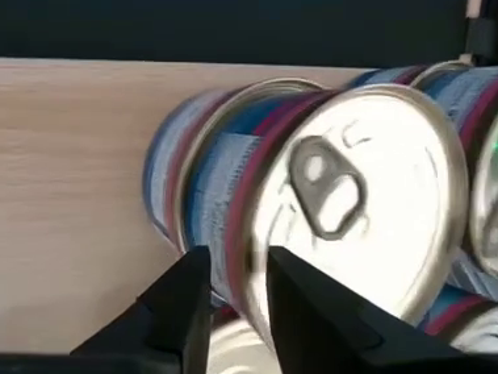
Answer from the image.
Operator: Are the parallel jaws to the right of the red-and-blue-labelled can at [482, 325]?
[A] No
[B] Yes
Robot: [A] No
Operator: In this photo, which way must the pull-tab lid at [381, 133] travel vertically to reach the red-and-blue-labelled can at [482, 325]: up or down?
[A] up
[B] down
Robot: [B] down
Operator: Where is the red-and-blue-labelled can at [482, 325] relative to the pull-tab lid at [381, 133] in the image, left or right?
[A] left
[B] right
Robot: [B] right
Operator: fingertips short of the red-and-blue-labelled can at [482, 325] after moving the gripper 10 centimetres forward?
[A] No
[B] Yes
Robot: [A] No
